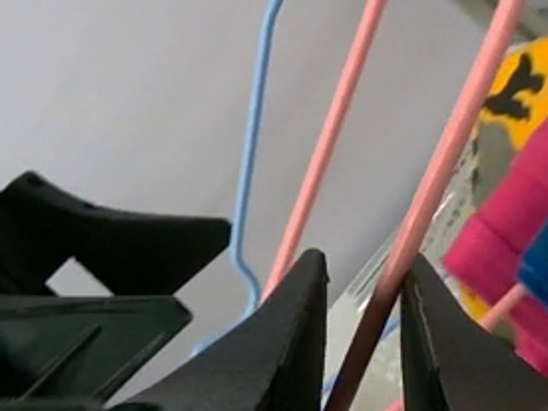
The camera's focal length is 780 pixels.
Looking through the camera, pixel x=341, y=182 is about 821 mm away.
Relative to the camera, pixel x=24, y=120 sits at a depth of 720 mm.
In camera coordinates, pixel x=537, y=338 has a depth of 316 mm.
Along the camera's viewing axis, pixel x=38, y=398 is 332 mm out.
